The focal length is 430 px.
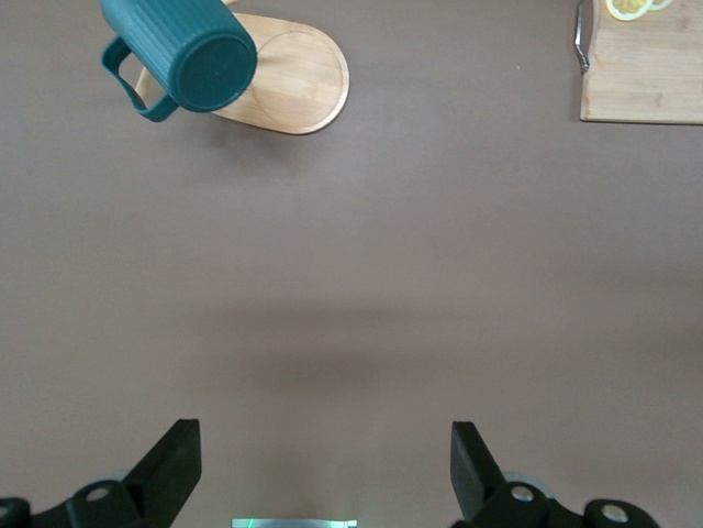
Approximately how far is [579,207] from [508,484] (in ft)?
1.912

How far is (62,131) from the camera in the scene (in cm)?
56.4

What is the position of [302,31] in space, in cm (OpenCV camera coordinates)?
(-6.7, -30.6, 54.5)

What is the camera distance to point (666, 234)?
1.998 feet

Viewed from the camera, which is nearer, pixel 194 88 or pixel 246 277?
pixel 194 88

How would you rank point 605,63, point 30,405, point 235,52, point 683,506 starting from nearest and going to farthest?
point 235,52 → point 605,63 → point 30,405 → point 683,506

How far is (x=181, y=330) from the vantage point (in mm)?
612

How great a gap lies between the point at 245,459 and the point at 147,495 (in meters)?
0.590

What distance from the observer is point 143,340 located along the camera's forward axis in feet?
2.010

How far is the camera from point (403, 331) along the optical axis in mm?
621

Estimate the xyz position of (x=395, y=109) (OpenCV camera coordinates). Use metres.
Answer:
(0.055, -0.214, 0.572)

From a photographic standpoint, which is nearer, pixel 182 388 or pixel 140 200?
pixel 140 200

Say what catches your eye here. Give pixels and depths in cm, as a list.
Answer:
- cup [188, 56]: 29.9 cm

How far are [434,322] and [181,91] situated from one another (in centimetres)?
44.3

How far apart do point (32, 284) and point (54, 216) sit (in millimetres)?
104

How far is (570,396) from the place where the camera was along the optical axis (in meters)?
0.645

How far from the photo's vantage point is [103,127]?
0.565 m

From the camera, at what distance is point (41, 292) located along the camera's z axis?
597 mm
